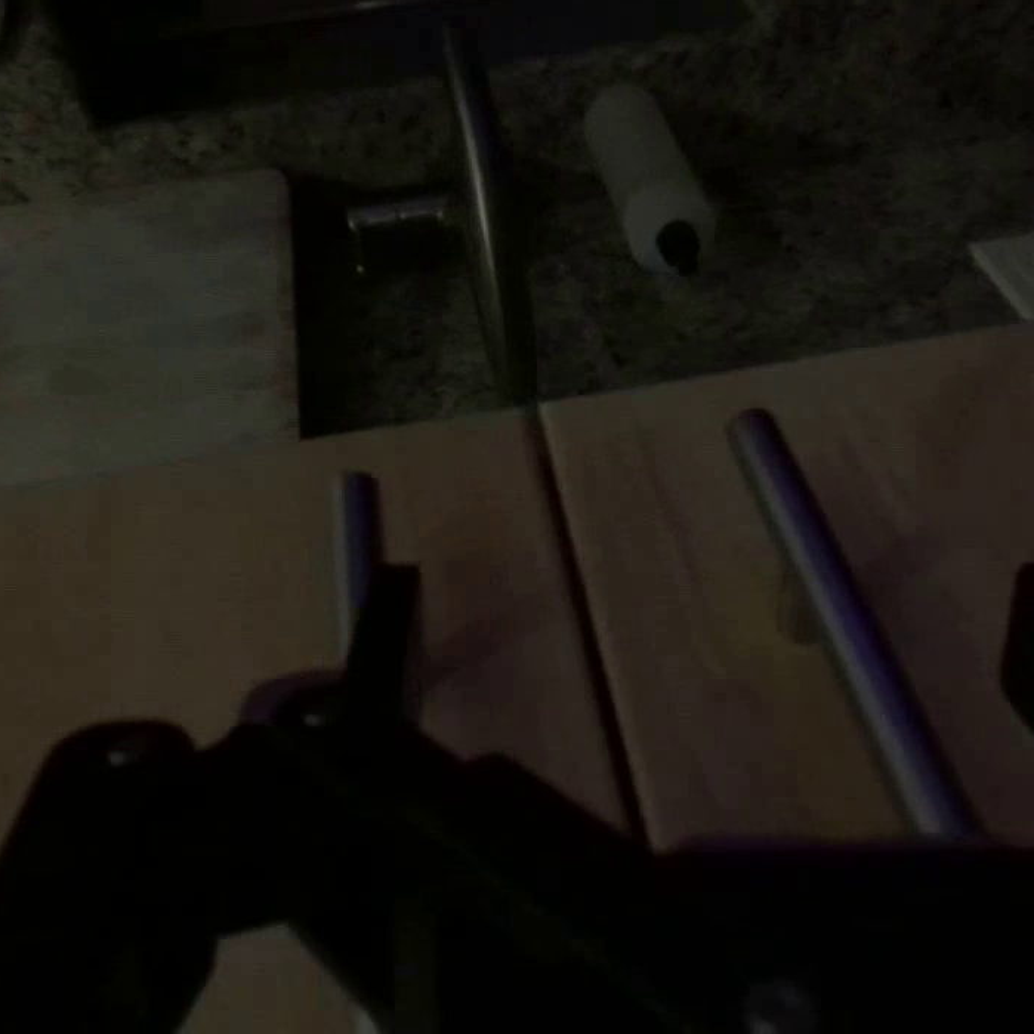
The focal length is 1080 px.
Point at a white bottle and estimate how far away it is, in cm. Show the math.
Pixel: (647, 178)
Endpoints: (610, 197), (689, 164)
Span in the image = √((689 − 610)² + (197 − 164)²) = 86 px
True span ≈ 5.9 cm
Depth = focal length × true span ÷ span in the image = 1080 × 5.9 ÷ 86 = 74.1 cm
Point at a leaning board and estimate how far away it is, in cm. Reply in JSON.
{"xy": [27, 340], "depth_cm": 74.4}
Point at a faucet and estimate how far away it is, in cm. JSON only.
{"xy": [482, 191], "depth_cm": 53.7}
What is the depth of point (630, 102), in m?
0.83
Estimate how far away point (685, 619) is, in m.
0.24
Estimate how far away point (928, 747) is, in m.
0.18
